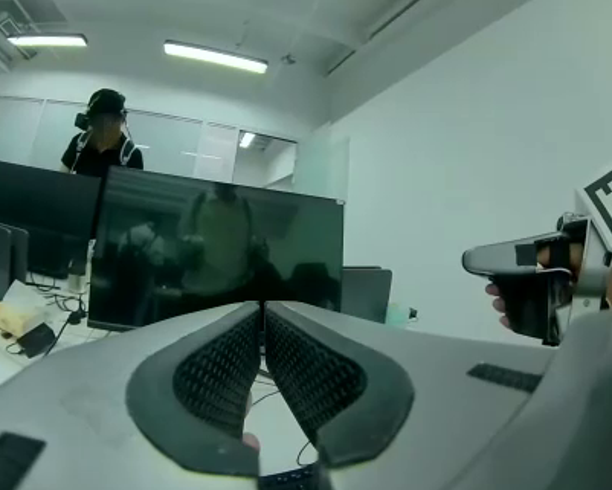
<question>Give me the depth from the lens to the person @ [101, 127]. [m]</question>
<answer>0.71 metres.</answer>
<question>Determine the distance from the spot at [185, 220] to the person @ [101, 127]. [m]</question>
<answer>0.89 metres.</answer>
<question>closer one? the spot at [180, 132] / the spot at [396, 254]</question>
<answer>The spot at [396, 254].</answer>
